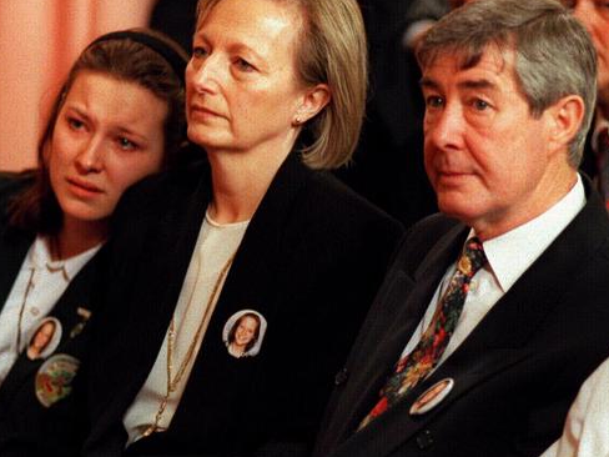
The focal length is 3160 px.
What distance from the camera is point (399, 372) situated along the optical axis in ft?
16.0

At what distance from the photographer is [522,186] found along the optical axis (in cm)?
473

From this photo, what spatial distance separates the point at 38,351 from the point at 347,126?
2.58 ft

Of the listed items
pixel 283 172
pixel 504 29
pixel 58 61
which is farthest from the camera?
pixel 58 61

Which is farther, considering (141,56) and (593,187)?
(141,56)

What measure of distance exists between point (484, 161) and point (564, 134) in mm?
134

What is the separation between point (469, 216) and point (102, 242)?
1575 mm

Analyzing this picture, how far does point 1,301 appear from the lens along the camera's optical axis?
244 inches

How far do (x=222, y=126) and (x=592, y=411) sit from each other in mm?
1467

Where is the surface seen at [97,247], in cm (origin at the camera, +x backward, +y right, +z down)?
(-620, -41, 4)

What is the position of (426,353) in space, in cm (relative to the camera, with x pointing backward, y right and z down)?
(-482, 19, 19)

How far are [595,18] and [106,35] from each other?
1051 mm

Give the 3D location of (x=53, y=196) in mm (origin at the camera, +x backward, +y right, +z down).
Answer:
(-6289, -501, -63)

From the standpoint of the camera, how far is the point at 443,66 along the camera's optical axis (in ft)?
15.7

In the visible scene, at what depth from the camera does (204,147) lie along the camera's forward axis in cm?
586

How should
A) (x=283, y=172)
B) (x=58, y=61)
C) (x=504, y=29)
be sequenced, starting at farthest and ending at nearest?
1. (x=58, y=61)
2. (x=283, y=172)
3. (x=504, y=29)

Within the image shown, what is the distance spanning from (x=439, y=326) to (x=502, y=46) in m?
0.46

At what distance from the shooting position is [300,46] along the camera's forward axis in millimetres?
5550

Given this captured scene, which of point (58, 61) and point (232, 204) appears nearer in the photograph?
point (232, 204)

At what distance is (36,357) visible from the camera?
19.7 feet

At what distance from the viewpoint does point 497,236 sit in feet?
15.8

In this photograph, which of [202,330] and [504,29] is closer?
[504,29]

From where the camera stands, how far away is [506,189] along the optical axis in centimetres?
472
